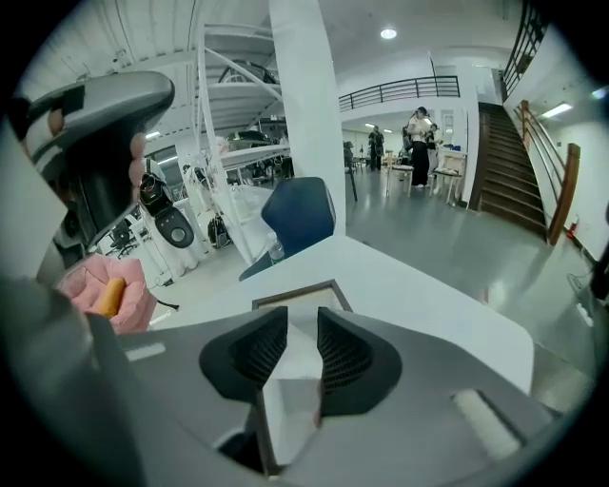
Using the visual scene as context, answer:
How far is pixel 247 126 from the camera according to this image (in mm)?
1401

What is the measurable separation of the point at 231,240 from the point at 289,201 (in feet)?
5.029

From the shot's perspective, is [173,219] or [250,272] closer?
[250,272]

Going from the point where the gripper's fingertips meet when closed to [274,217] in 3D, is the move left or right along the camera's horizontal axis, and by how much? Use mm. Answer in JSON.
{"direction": "left", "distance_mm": 165}

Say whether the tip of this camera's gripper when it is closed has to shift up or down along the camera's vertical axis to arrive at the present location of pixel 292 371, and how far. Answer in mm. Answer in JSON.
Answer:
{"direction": "down", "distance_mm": 162}

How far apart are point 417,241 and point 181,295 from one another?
240.0 cm

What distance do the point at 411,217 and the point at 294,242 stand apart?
1.499 metres

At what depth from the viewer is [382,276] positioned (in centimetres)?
29.9

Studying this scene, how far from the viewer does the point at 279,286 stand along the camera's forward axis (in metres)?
0.326

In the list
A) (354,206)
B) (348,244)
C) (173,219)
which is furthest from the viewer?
(354,206)

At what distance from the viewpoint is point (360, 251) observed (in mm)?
384

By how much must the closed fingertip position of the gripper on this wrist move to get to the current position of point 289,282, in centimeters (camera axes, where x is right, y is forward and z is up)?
(-2.6, 22.4, -5.4)

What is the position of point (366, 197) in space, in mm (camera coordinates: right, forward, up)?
(1007, 2142, 644)

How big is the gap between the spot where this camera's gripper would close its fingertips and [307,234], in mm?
658

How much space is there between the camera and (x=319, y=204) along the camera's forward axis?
71.4 centimetres

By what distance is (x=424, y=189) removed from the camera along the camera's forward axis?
226.8 cm

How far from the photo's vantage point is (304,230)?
0.766 m

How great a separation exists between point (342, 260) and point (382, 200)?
2.056 meters

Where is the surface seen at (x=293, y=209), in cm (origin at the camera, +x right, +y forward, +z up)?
(-5.5, 77.3, 15.3)

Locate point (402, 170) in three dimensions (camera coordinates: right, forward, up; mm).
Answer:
(1401, 1687, 946)

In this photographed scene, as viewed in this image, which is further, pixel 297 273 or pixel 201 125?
pixel 201 125

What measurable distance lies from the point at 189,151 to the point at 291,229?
5.819 meters

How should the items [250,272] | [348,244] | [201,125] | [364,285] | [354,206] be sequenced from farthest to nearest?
[354,206]
[201,125]
[250,272]
[348,244]
[364,285]

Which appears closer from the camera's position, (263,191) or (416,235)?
(416,235)

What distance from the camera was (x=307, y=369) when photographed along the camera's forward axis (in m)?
0.181

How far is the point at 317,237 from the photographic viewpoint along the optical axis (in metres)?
0.736

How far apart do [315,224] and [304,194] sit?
16.6 centimetres
